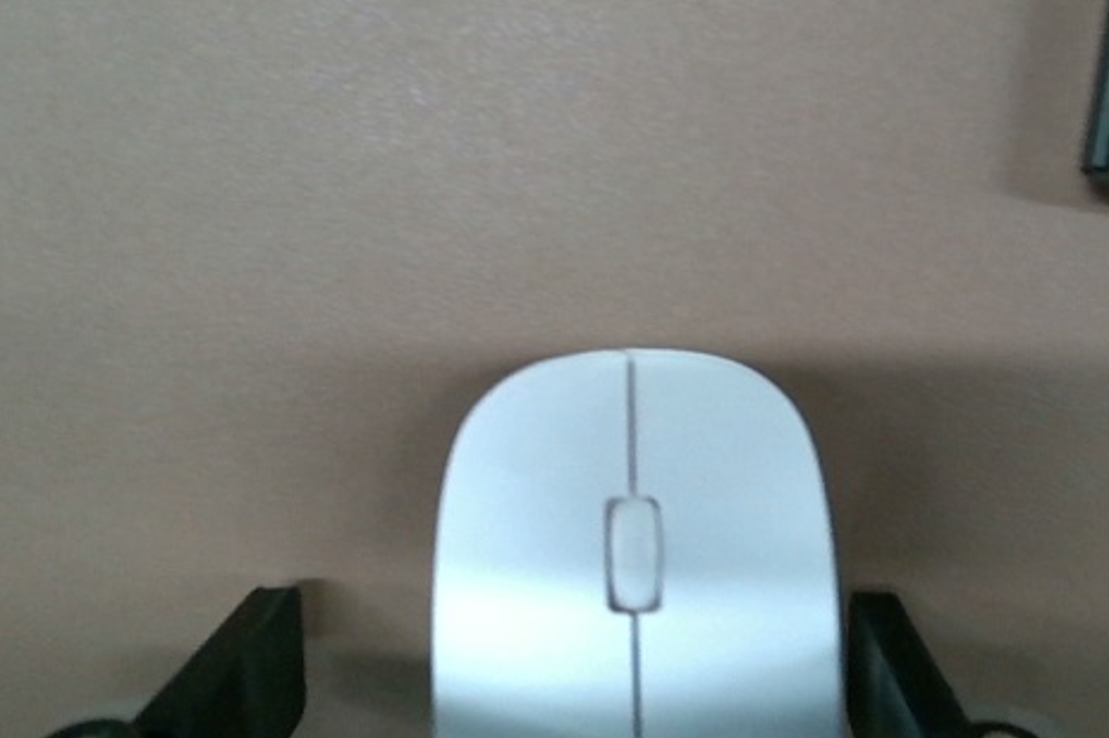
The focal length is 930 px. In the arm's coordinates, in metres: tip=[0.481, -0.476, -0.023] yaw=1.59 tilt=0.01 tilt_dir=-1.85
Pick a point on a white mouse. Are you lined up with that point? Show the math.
White mouse: at (634, 600)
Going straight down, the gripper lands at: (577, 613)
Gap right in the image: about 0.011 m
Gap up in the image: about 0.020 m
Image right, in the arm's axes = (cos(yaw), sin(yaw)) = (cos(1.59), sin(1.59)) = (-0.019, 1.000)
Image up, in the arm's axes = (-sin(yaw), cos(yaw)) = (-1.000, -0.019)
Move = gap right * image right + gap up * image up = 0.011 * (-0.019, 1.000) + 0.020 * (-1.000, -0.019) = (-0.020, 0.011) m
New position = tip + move = (0.481, -0.476) + (-0.020, 0.011) = (0.461, -0.465) m
Length of the move = sqrt((-0.020)^2 + 0.011^2) = 0.023 m
Lined up (within 0.02 m)? 0.023 >= 0.02, so no
